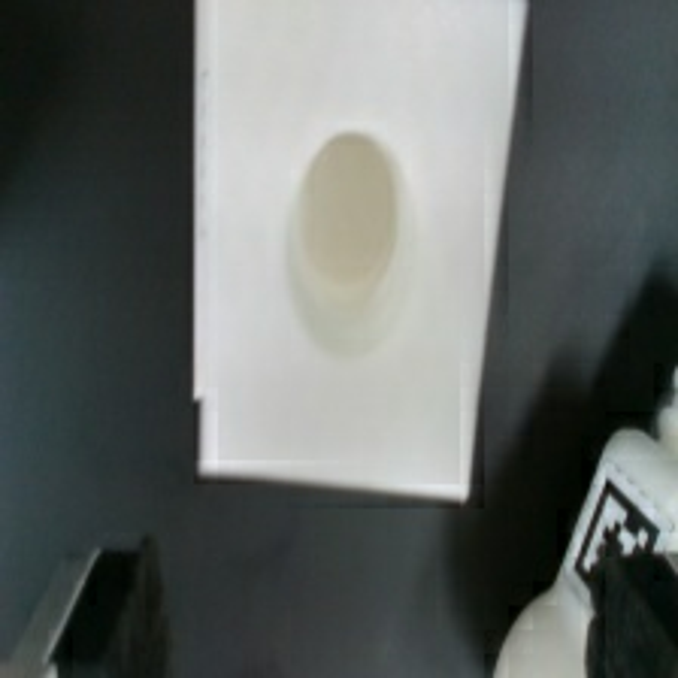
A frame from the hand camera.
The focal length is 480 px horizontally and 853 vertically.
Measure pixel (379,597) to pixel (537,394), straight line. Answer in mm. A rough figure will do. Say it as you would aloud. Seventy-one millimetres
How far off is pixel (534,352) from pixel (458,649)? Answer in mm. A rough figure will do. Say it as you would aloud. Seventy-one millimetres
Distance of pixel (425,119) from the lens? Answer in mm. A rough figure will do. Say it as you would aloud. One hundred sixty-one millimetres
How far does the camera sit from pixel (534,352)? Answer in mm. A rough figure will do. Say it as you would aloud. One hundred sixty-five millimetres
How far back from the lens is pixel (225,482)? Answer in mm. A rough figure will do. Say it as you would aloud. One hundred sixty-nine millimetres
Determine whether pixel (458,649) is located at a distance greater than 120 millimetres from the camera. Yes
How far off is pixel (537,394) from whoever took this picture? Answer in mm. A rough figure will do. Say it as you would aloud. One hundred sixty-eight millimetres
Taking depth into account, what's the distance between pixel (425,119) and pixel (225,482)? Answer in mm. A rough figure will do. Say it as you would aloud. Ninety-nine millimetres
